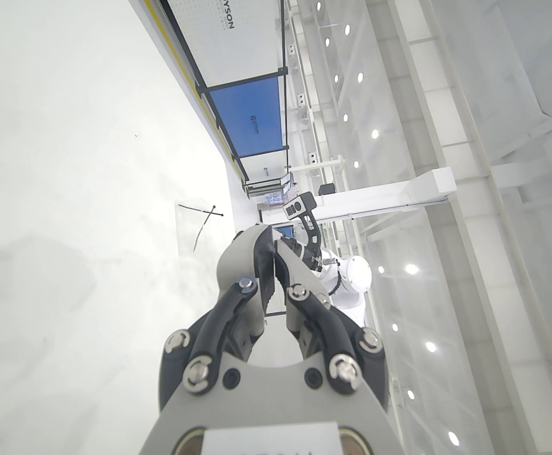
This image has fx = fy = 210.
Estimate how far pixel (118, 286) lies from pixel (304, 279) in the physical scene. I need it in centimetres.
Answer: 19.7 cm
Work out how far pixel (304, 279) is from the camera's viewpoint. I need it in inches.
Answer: 3.9 in
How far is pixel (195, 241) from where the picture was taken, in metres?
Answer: 0.388 m
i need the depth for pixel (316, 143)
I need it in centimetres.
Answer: 457.4 cm
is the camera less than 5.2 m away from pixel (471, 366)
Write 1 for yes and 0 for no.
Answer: 1
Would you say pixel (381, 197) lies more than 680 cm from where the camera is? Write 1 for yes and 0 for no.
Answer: 0
